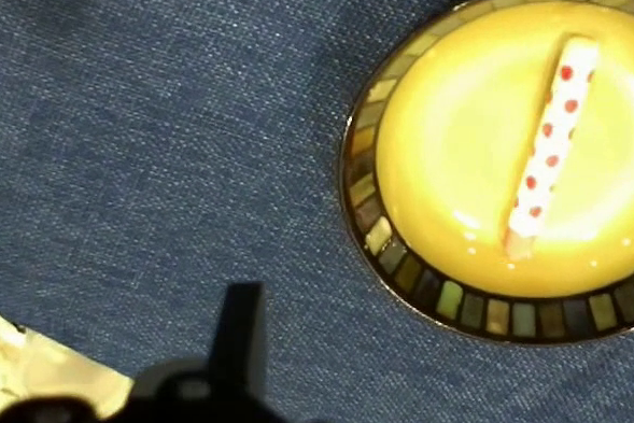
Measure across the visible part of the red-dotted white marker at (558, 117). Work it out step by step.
Actual span ≈ 12.4 cm
Opposite edges: (513, 260), (585, 37)
Apparent span = sqrt((585 - 513)^2 + (260 - 37)^2) = 234 px
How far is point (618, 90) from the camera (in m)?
0.389
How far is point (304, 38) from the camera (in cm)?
40.7
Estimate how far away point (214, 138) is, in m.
0.445
